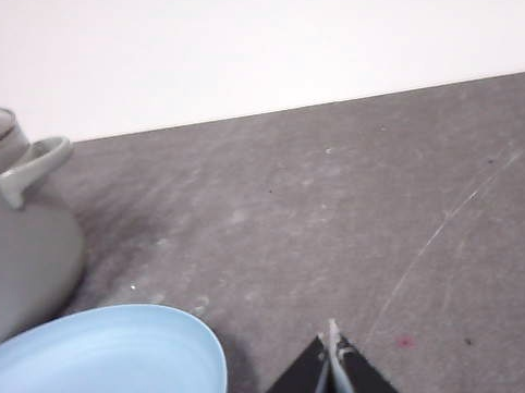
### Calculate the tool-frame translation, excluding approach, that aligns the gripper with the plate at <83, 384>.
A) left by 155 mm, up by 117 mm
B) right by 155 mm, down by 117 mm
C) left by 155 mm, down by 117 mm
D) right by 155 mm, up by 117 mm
C) left by 155 mm, down by 117 mm

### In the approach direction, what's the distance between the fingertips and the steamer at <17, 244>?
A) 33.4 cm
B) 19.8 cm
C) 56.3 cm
B) 19.8 cm

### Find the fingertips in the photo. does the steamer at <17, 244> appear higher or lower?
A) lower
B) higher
B) higher

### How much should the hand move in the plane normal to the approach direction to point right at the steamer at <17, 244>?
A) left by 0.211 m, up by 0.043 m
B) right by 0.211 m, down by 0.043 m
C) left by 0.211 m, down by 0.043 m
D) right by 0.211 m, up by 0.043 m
C) left by 0.211 m, down by 0.043 m

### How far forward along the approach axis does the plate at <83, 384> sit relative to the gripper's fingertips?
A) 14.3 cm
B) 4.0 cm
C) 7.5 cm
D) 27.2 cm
A) 14.3 cm

